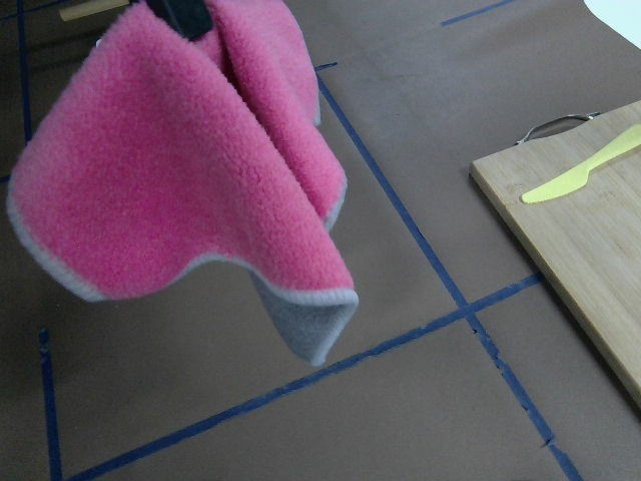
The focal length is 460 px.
The depth of the surface at [504, 238] is 48.0 cm.
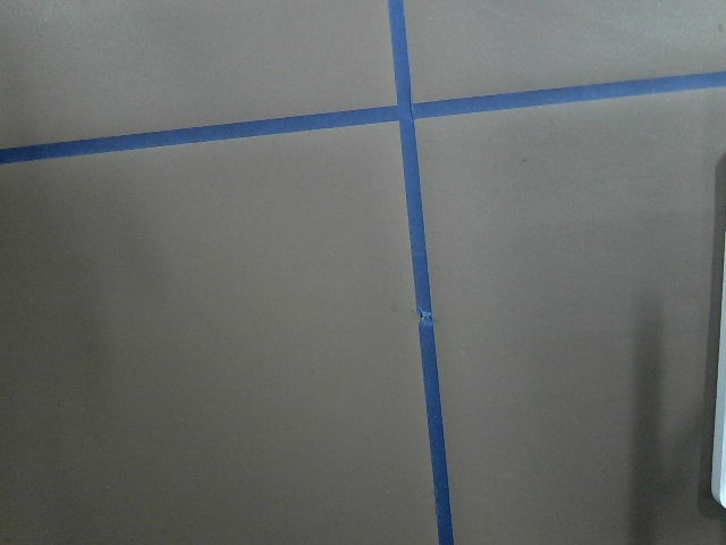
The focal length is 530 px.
The depth of the surface at [16, 86] is 34.7 cm.
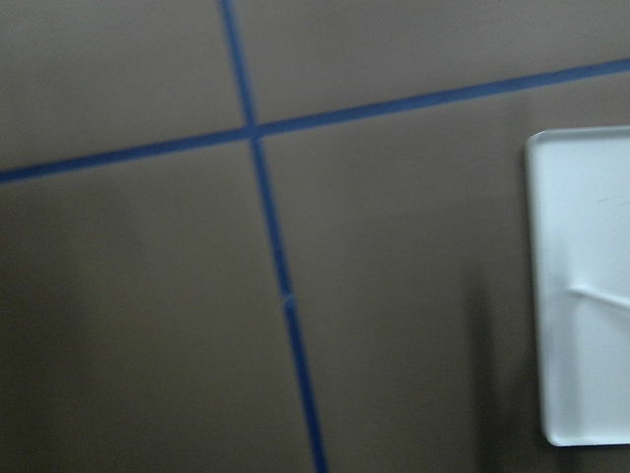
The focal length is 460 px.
The depth of the surface at [605, 60] is 34.4 cm.
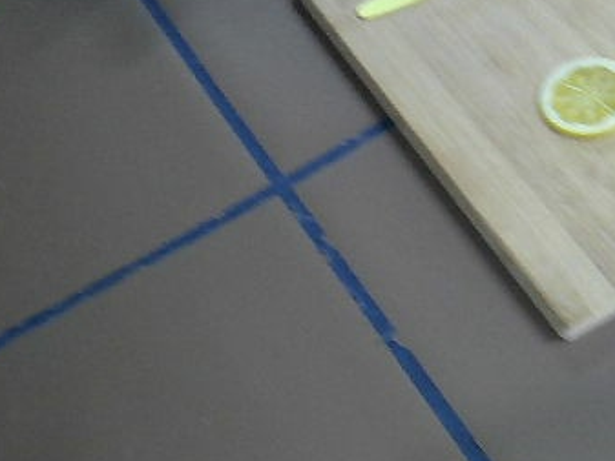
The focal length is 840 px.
The depth of the surface at [172, 42] is 62.5 cm.
